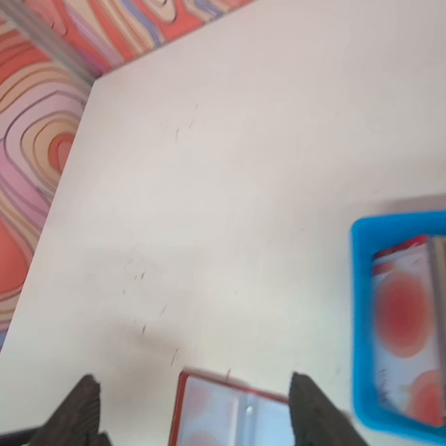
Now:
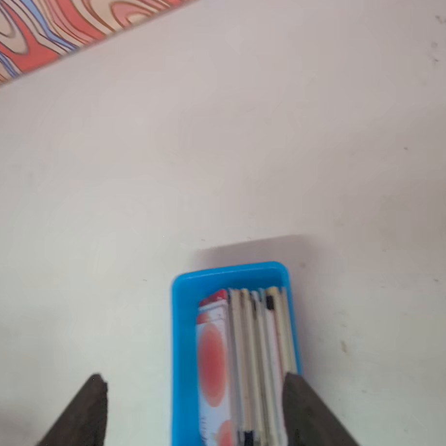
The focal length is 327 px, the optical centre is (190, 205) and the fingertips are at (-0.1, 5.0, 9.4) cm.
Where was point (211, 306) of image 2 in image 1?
[401, 254]
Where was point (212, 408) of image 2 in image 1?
[400, 359]
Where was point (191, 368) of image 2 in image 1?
[368, 317]
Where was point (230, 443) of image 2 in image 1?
[435, 395]
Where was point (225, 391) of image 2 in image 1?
[428, 341]
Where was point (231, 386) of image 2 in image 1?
[439, 336]
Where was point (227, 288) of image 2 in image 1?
[430, 233]
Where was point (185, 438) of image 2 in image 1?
[366, 386]
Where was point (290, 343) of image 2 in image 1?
out of view
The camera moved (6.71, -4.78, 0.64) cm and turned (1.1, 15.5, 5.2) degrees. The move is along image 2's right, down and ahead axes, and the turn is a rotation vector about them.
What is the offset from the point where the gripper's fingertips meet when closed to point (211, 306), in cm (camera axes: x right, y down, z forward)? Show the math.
Match in image 1: (401, 254)
Lens distortion: small
Without the rotation = (401, 254) rotated by (-1.1, -15.5, -5.2) degrees = (296, 241)
Disparity in x = 296 - 211 = 85 px
Pixels from centre = 296 - 190 = 106 px
Depth = (focal length * move right - pixels from centre * move ahead) / disparity = (327 * 6.71 - 106 * 0.64) / 85 = (2194.17 - 67.84) / 85 = 2126.33 / 85 = 25.0 cm
Right of the camera ≈ 1.7 cm
Down from the camera ≈ 7.2 cm
Offset = (right, down, depth) - fingertips = (1.7, 7.2, 25.0) - (-0.1, 5.0, 9.4) = (1.8, 2.2, 15.6) cm
Is that point where the fingertips would close? no
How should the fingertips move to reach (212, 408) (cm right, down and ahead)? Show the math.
Match in image 1: (400, 359)
Lens distortion: small
Without the rotation = (400, 359) rotated by (-1.1, -15.5, -5.2) degrees = (304, 333)
Disparity in x = 304 - 212 = 92 px
Pixels from centre = 304 - 190 = 114 px
Depth = (focal length * move right - pixels from centre * move ahead) / disparity = (327 * 6.71 - 114 * 0.64) / 92 = (2194.17 - 72.96) / 92 = 2121.21 / 92 = 23.1 cm
Right of the camera ≈ 1.6 cm
Down from the camera ≈ 13.4 cm
Offset = (right, down, depth) - fingertips = (1.6, 13.4, 23.1) - (-0.1, 5.0, 9.4) = (1.7, 8.4, 13.7) cm
Is that point where the fingertips would close? no
